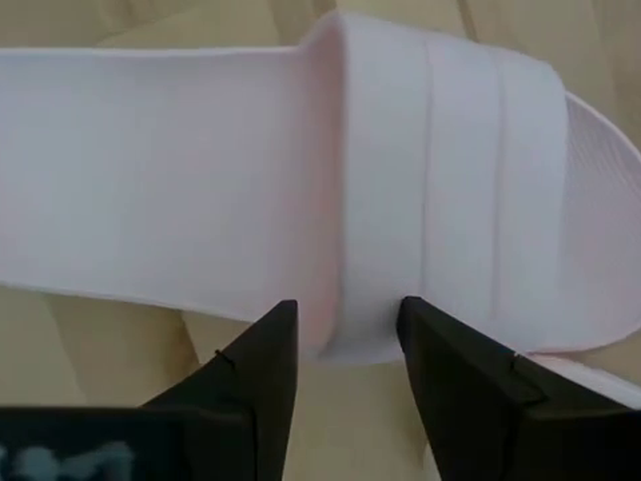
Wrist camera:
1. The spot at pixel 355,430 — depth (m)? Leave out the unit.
0.172
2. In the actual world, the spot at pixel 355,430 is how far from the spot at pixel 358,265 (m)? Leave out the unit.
0.091
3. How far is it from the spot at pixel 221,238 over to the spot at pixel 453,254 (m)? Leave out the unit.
0.076
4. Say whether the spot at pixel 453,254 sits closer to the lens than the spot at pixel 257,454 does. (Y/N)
N
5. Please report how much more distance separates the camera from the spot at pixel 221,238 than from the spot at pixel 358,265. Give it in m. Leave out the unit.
0.034
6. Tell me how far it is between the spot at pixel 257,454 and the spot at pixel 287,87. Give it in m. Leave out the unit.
0.114
